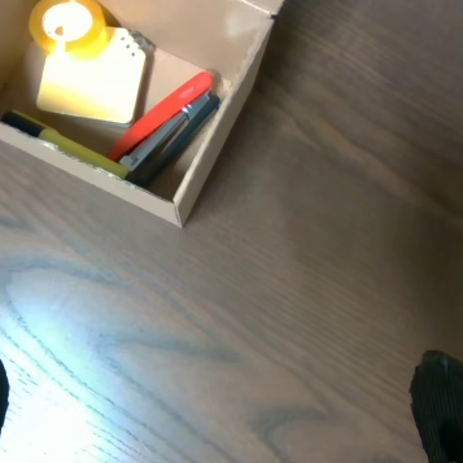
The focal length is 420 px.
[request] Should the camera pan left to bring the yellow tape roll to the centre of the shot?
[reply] yes
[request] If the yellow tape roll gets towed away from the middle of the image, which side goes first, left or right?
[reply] left
